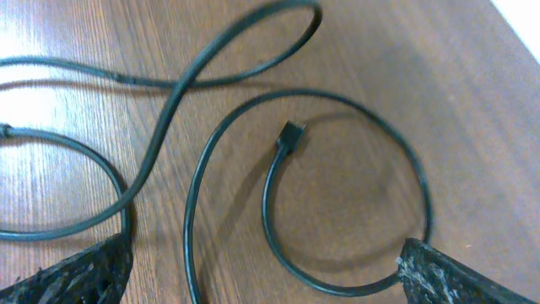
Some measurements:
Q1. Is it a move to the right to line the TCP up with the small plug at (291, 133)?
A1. Yes.

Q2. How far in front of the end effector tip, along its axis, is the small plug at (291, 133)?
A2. Approx. 12.6 cm.

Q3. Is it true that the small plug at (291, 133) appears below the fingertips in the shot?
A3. No.

